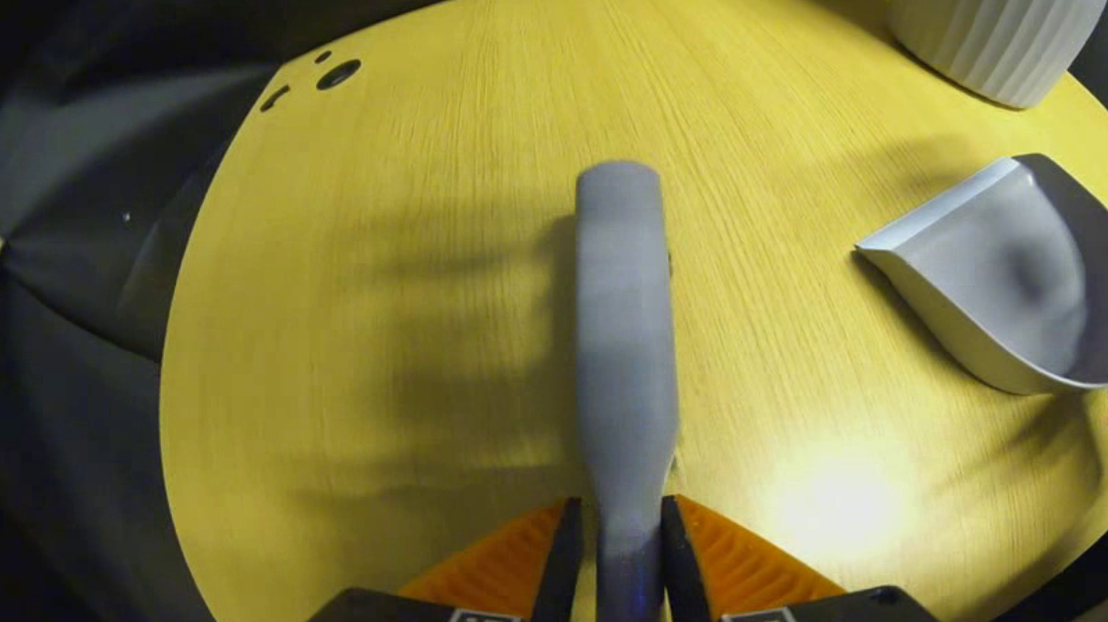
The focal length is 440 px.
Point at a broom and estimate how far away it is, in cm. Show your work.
Pixel: (627, 326)
Edge pixels: (585, 464), (671, 460)
Size in the image = √((671 - 585)² + (464 - 460)²) = 86 px
Real size ≈ 2.6 cm
Depth = focal length · real size / size in the image = 440 · 2.6 / 86 = 13.3 cm
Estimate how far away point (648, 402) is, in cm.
13.1
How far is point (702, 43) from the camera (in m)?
0.29
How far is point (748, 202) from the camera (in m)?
0.23
